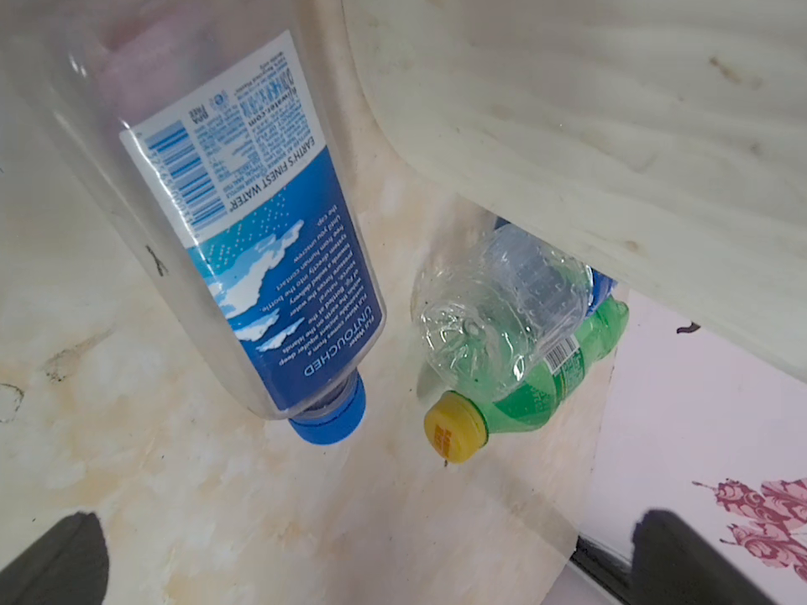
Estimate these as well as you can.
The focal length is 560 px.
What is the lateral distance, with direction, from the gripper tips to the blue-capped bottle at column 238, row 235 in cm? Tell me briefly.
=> 2.6 centimeters to the left to line up with the blue-capped bottle at column 238, row 235.
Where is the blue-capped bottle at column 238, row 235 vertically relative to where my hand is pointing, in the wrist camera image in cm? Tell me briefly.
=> Moving 3.0 centimeters up aligns it.
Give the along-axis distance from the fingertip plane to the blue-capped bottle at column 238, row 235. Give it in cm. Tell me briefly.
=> Roughly 5.0 centimeters ahead of the tips.
